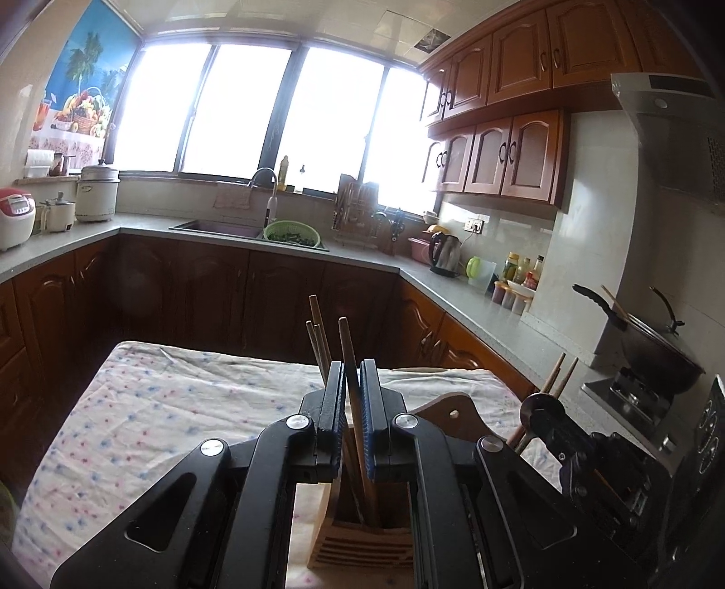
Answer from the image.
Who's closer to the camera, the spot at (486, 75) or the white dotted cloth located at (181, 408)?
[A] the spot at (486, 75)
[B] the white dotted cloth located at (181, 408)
B
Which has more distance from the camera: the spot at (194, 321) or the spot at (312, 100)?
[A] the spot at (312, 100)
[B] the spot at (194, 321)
A
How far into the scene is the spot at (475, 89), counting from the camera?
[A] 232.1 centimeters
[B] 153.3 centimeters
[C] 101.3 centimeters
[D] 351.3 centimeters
C
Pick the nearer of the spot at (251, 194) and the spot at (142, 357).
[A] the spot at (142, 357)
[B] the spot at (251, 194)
A
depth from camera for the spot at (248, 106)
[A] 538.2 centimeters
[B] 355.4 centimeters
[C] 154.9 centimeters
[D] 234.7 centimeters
C
